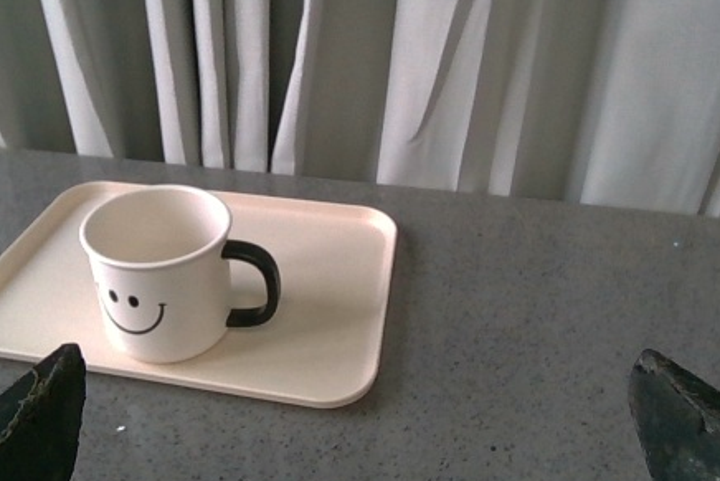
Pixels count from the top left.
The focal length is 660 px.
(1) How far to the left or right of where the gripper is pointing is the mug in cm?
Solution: 9.4 cm left.
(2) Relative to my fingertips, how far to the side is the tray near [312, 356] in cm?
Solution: 0.3 cm left.
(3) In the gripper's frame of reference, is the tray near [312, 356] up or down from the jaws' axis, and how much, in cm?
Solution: 23.2 cm down.
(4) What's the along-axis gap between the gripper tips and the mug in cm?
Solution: Approx. 24.2 cm.
